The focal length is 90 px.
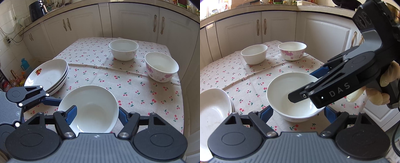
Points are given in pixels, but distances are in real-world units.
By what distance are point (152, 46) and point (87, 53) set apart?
31.8cm

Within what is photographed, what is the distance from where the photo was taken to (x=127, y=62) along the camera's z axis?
0.312m

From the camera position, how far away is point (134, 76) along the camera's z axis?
25.6 centimetres

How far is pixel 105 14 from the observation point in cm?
56.5

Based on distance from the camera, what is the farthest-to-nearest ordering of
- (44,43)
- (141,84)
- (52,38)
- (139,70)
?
(44,43) → (52,38) → (139,70) → (141,84)

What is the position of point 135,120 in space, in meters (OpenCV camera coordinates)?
(0.035, 0.032, 0.076)

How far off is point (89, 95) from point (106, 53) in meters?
0.256

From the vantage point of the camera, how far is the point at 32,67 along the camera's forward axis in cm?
135.8

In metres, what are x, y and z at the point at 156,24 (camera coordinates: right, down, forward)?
(0.430, -0.441, 0.450)

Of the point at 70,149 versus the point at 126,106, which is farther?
the point at 126,106

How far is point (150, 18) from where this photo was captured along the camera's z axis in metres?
0.444

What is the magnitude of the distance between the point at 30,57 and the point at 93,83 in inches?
72.56

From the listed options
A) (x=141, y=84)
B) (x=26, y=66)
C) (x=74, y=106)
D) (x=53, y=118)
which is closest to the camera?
(x=53, y=118)

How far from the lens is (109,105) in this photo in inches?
5.84

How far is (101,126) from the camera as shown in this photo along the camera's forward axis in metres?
0.145

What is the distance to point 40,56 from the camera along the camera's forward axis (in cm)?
134.3

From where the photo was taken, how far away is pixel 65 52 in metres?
0.458

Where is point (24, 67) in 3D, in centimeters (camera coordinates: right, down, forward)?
(-126.5, -32.3, 125.0)

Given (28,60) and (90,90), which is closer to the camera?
(90,90)

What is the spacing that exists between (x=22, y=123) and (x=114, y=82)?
232mm

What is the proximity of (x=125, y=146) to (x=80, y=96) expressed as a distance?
13.2 centimetres

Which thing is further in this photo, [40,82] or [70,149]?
[40,82]

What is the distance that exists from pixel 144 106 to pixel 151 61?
0.152 metres
